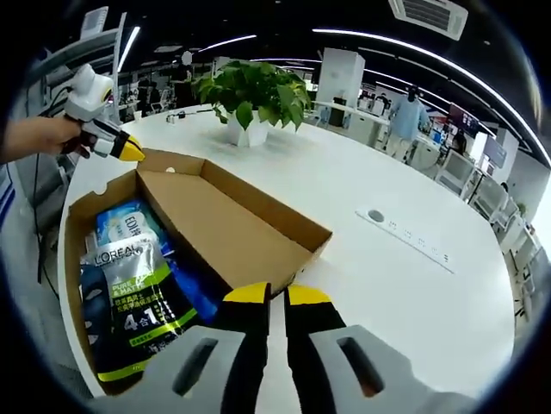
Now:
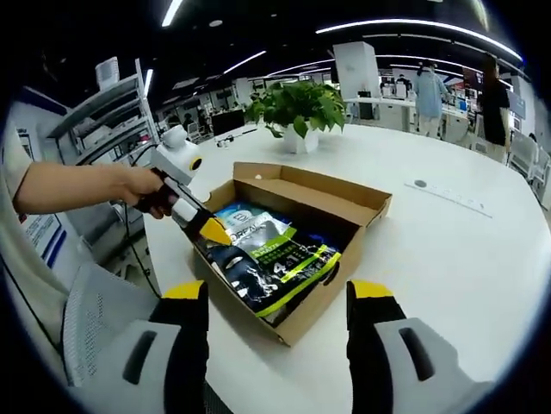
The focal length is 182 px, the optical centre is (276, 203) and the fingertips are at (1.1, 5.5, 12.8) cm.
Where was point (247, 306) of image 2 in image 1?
[91, 360]
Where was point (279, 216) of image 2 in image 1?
[164, 237]
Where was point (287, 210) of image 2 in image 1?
[173, 232]
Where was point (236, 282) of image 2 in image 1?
[89, 323]
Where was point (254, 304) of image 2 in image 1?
[98, 361]
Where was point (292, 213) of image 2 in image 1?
[177, 238]
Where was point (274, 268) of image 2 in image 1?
[125, 322]
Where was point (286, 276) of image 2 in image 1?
[136, 339]
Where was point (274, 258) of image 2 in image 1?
[131, 306]
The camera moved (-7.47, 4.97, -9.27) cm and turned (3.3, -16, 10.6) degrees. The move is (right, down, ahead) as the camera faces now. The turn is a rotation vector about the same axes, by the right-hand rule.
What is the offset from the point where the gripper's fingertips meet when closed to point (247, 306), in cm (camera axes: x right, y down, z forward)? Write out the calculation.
In image 1: (91, 360)
Lens distortion: too large to triangulate
Depth: about 15.5 cm
Right of the camera: about -2.8 cm
Down from the camera: about 10.0 cm
Offset = (right, down, depth) - fingertips = (-2.8, 10.0, 15.5) - (1.1, 5.5, 12.8) = (-3.9, 4.5, 2.7) cm
Between the fingers? no
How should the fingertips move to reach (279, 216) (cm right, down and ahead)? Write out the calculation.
In image 1: (164, 237)
Lens distortion: too large to triangulate
Depth: about 31.2 cm
Right of the camera = (x - centre x) * depth / focal length = (279 - 276) * 31.2 / 182 = 0.5 cm
Down from the camera = (y - centre y) * depth / focal length = (216 - 203) * 31.2 / 182 = 2.2 cm
Offset = (right, down, depth) - fingertips = (0.5, 2.2, 31.2) - (1.1, 5.5, 12.8) = (-0.6, -3.3, 18.4) cm
Between the fingers? no
